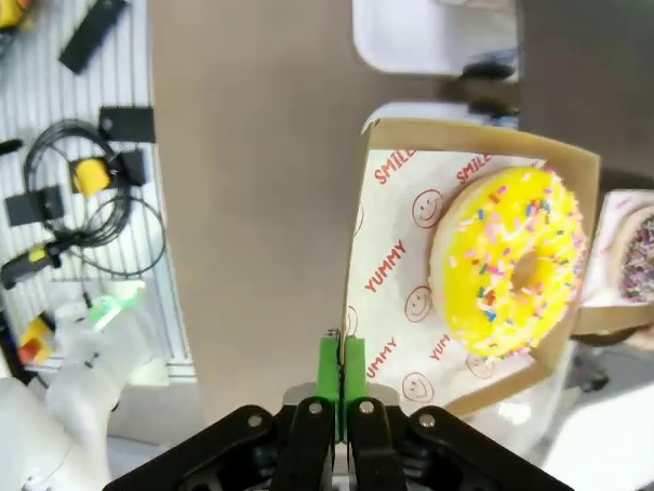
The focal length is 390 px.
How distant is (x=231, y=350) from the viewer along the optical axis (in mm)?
553

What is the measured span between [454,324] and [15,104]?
0.817 metres

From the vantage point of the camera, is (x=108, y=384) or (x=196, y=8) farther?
(x=108, y=384)

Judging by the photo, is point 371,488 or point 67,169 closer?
point 371,488

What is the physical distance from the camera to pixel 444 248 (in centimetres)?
14.3

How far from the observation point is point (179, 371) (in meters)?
0.739

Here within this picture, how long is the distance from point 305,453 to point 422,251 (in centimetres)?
9.6

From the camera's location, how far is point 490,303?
0.481ft

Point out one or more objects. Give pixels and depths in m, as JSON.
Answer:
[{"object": "cardboard tray", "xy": [410, 312], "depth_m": 0.161}, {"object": "yellow donut", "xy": [515, 261], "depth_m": 0.145}]

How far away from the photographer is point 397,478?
7.4 cm

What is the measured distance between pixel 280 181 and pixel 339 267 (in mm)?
137

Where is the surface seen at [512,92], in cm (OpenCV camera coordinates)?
(23.8, -19.7, 43.8)

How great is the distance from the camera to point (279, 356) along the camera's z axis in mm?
560

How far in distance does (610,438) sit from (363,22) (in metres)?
1.063

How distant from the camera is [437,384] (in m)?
0.171

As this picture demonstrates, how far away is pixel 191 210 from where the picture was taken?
0.482m

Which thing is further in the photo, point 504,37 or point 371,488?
point 504,37

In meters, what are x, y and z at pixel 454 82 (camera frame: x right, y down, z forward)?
(0.156, -0.200, 0.436)
